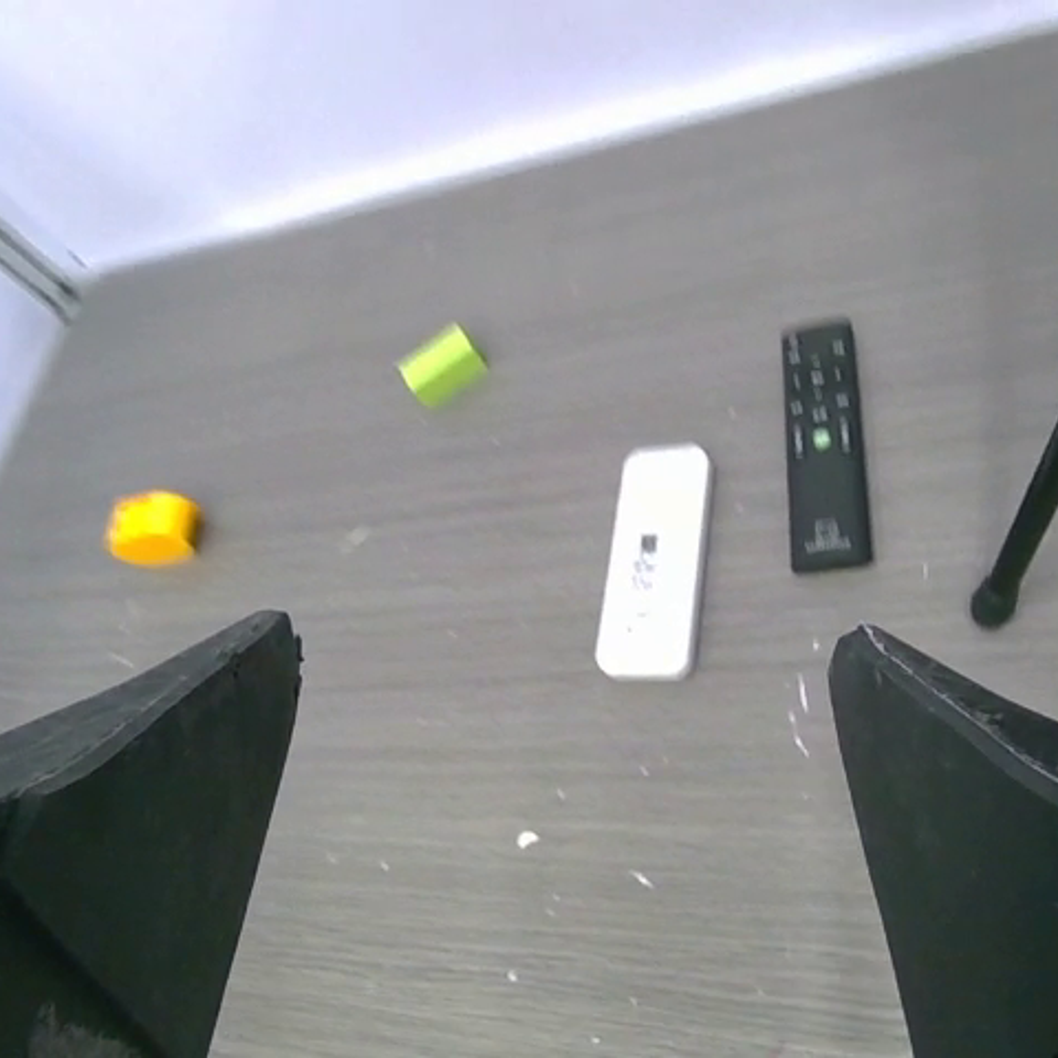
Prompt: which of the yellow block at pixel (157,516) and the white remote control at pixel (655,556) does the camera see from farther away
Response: The yellow block

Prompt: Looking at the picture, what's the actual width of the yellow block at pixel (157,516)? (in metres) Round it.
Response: 0.07 metres

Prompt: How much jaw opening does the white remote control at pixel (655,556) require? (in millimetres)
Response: 49 millimetres

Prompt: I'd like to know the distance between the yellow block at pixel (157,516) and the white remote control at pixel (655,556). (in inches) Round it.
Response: 14 inches

